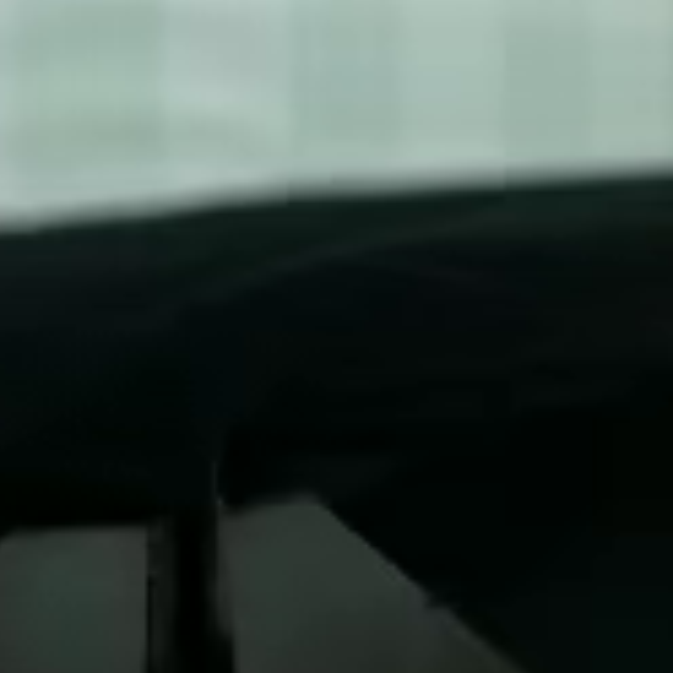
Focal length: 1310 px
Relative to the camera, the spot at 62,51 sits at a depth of 29 centimetres.
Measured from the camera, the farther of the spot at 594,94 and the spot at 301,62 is the spot at 594,94.
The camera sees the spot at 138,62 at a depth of 30 centimetres.
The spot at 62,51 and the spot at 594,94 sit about 18 centimetres from each other.
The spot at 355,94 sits 34 centimetres from the camera.
